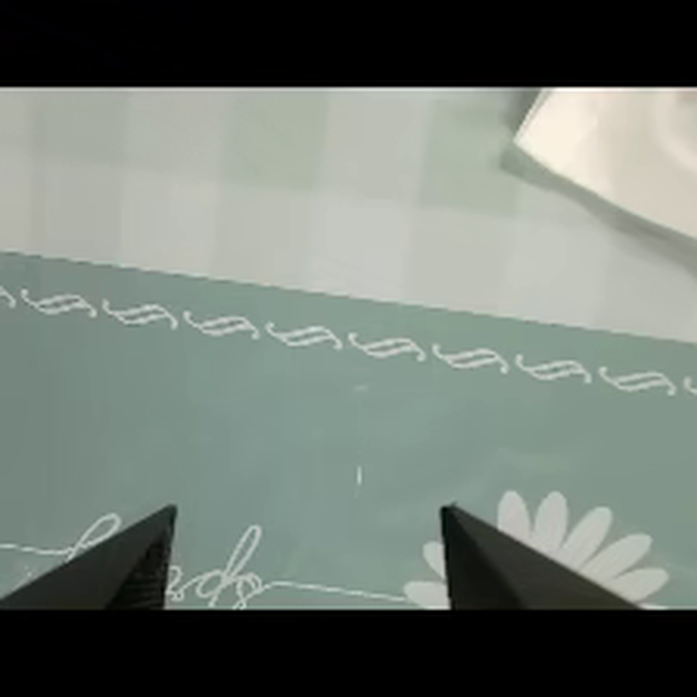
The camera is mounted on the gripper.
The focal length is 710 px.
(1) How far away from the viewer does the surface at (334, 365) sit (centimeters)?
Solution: 31.6cm.
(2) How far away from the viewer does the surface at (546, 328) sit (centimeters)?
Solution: 30.8cm.
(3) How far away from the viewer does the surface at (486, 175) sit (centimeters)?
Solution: 29.4cm.
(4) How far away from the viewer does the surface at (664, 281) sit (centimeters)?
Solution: 30.3cm.
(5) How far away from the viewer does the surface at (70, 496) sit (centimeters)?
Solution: 33.8cm.
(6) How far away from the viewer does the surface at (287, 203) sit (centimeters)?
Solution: 30.0cm.
